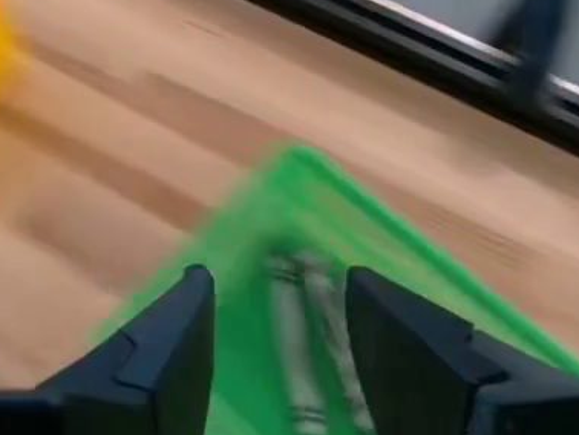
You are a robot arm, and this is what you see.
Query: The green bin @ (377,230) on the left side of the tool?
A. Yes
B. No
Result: B
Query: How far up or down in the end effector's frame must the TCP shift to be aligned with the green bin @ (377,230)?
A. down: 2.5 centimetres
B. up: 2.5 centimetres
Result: A
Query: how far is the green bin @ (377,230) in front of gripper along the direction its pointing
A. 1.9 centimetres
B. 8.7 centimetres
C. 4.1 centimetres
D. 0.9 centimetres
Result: B
